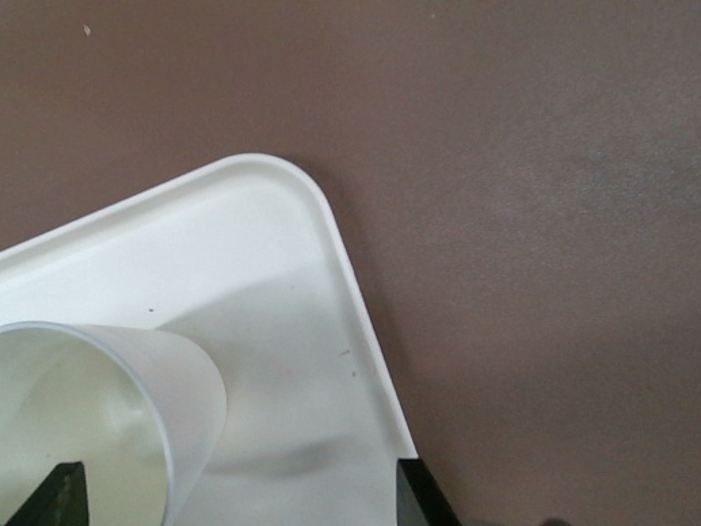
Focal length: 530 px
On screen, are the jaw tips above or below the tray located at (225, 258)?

below

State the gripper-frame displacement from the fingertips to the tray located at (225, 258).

left by 0.9cm, up by 6.1cm and forward by 5.5cm

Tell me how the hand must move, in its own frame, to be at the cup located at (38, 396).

left by 7.3cm, up by 1.5cm and forward by 2.3cm

